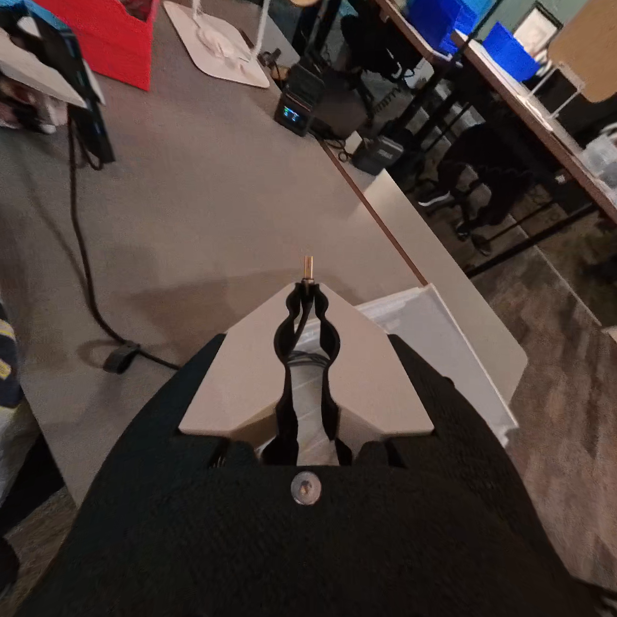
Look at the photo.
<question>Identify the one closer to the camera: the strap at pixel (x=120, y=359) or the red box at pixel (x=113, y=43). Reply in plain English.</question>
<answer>In the comparison between the strap at pixel (x=120, y=359) and the red box at pixel (x=113, y=43), the closer to the camera is the strap.</answer>
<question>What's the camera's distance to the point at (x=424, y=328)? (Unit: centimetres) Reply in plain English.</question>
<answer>The point at (x=424, y=328) lies at roughly 39.6 cm from the camera.</answer>
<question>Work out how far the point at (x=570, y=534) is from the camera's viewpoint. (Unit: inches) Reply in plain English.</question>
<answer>The point at (x=570, y=534) sits 55.2 in from the camera.</answer>
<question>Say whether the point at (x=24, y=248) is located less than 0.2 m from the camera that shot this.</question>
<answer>no</answer>
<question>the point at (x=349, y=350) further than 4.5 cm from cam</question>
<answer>yes</answer>
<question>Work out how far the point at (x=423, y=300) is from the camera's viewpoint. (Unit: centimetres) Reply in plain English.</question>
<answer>The distance from the camera to the point at (x=423, y=300) is 38.6 cm.</answer>
